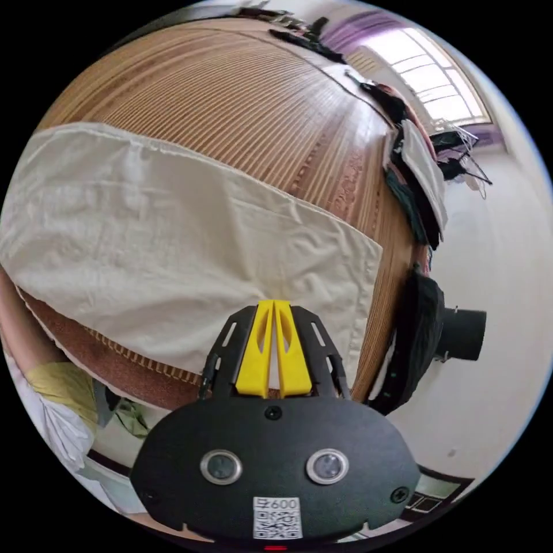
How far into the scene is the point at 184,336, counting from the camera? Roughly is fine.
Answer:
Roughly 0.16 metres.
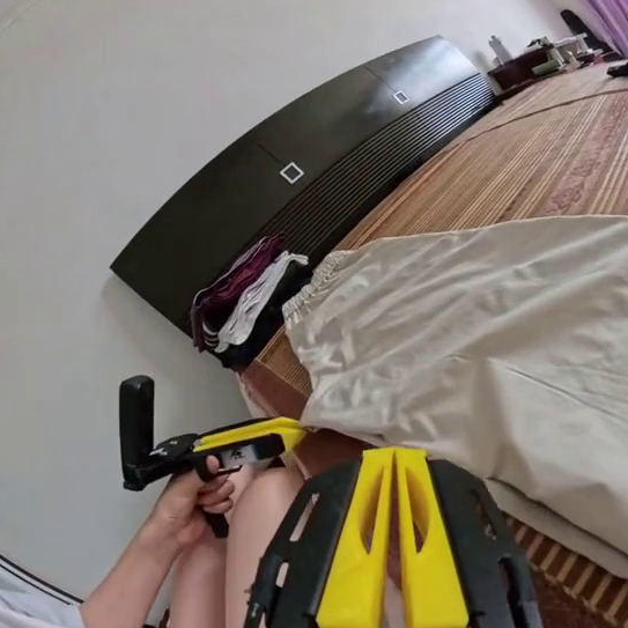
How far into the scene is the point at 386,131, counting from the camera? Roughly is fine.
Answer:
Roughly 1.30 metres.
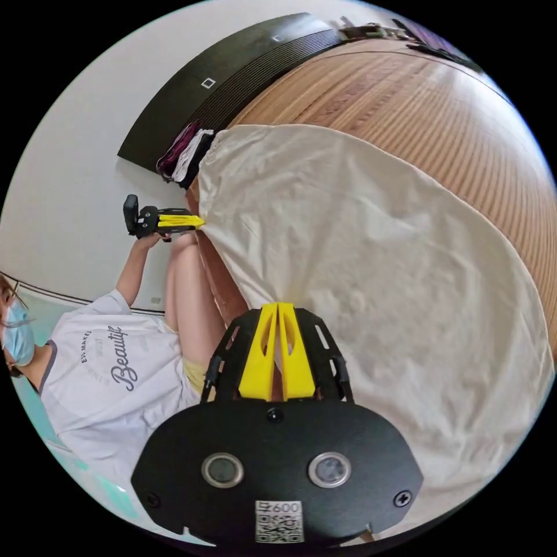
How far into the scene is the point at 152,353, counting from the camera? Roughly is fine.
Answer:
Roughly 0.26 metres.
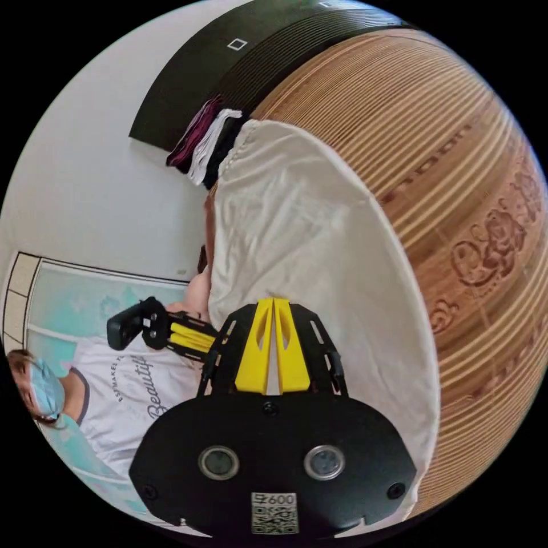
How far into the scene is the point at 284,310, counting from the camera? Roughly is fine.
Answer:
Roughly 0.10 metres.
